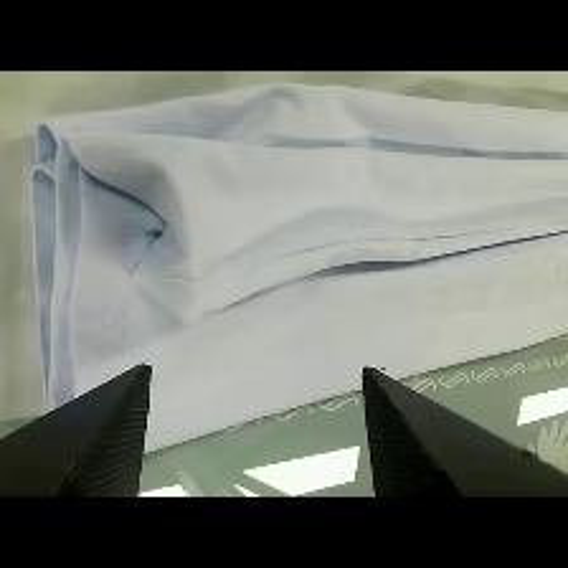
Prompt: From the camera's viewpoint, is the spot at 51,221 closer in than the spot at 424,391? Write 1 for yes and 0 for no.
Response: 1

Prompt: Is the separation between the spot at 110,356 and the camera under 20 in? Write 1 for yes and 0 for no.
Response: 1

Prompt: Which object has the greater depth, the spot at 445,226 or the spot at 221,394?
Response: I'd go with the spot at 445,226.

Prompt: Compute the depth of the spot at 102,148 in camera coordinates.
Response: Approximately 9.2 in.

